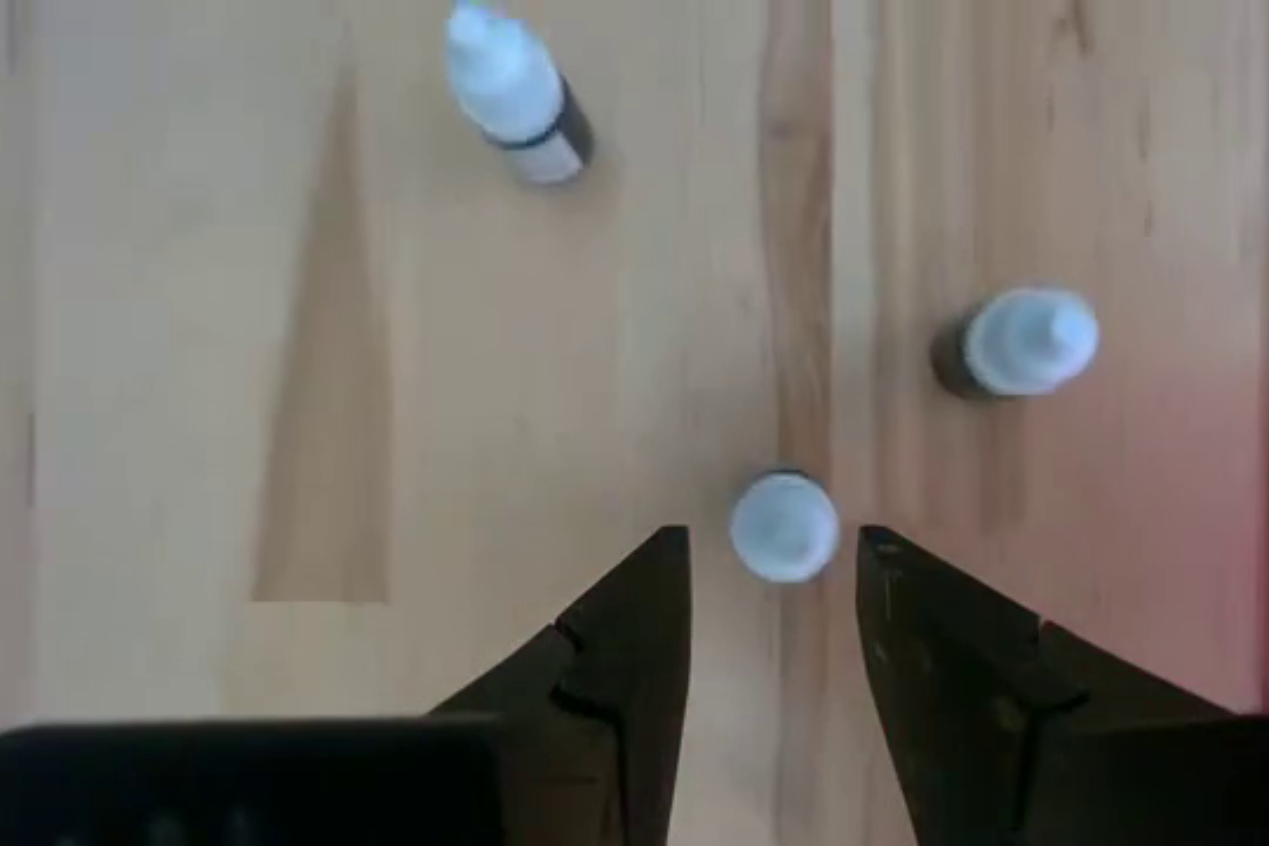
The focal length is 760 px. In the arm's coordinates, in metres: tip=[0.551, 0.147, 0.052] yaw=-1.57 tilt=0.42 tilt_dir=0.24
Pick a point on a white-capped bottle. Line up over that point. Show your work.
White-capped bottle: at (515, 97)
Spot straight below the gripper: (784, 545)
Offset right in the image ≈ -0.044 m
Offset up in the image ≈ 0.074 m
Image right, in the arm's axes = (cos(yaw), sin(yaw)) = (cos(-1.57), sin(-1.57)) = (0.001, -1.000)
Image up, in the arm's axes = (-sin(yaw), cos(yaw)) = (1.000, 0.001)
Move = offset right × image right + offset up × image up = -0.044 × (0.001, -1.000) + 0.074 × (1.000, 0.001) = (0.074, 0.044) m
Goal = tip + move = (0.551, 0.147) + (0.074, 0.044) = (0.625, 0.191) m
Distance to move = √(0.074² + 0.044²) = 0.086 m
Lined up before moving (within 0.02 m)? 0.086 ≥ 0.02, so no
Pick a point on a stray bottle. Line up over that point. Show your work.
Stray bottle: at (1021, 344)
Spot straight below the gripper: (784, 545)
Offset right in the image ≈ 0.037 m
Offset up in the image ≈ 0.032 m
Image right, in the arm's axes = (cos(yaw), sin(yaw)) = (cos(-1.57), sin(-1.57)) = (0.001, -1.000)
Image up, in the arm's axes = (-sin(yaw), cos(yaw)) = (1.000, 0.001)
Move = offset right × image right + offset up × image up = 0.037 × (0.001, -1.000) + 0.032 × (1.000, 0.001) = (0.032, -0.037) m
Goal = tip + move = (0.551, 0.147) + (0.032, -0.037) = (0.583, 0.110) m
Distance to move = √(0.032² + (-0.037)²) = 0.049 m
Lined up before moving (within 0.02 m)? 0.049 ≥ 0.02, so no
